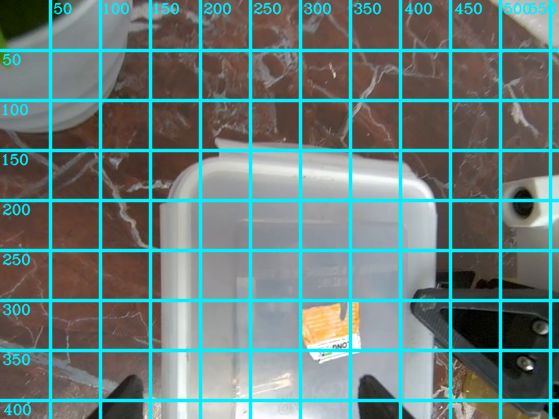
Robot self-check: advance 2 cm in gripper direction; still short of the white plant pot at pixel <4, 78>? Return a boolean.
true
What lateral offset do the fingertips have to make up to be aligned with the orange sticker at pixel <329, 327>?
right by 4.8 cm
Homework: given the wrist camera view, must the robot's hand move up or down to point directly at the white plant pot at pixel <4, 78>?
up
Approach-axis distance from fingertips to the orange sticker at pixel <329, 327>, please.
6.7 cm
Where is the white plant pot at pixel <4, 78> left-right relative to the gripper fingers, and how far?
left by 7.5 cm
